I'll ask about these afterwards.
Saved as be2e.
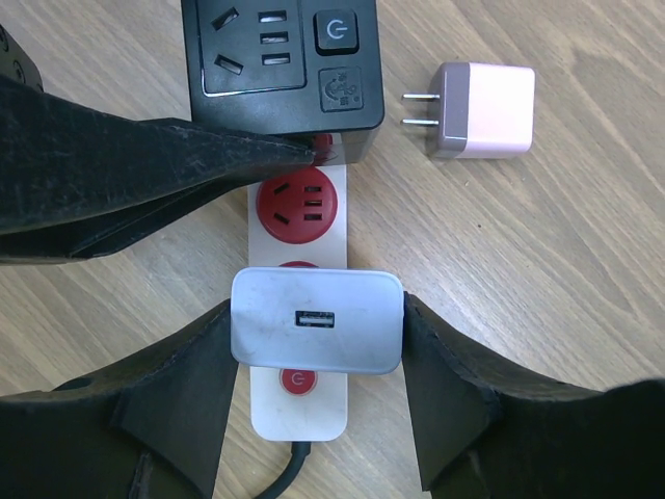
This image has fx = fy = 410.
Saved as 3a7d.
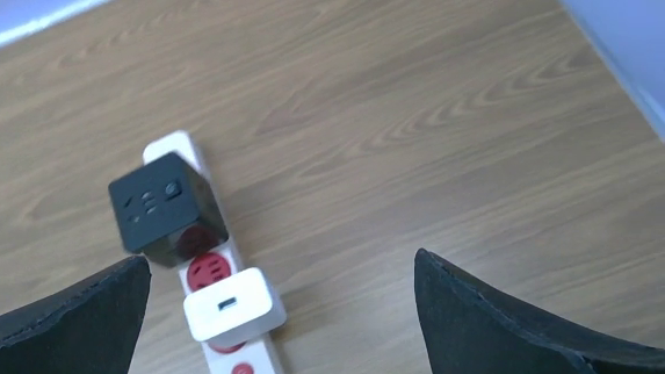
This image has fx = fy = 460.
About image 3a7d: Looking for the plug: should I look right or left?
Left.
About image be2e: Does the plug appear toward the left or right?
Right.
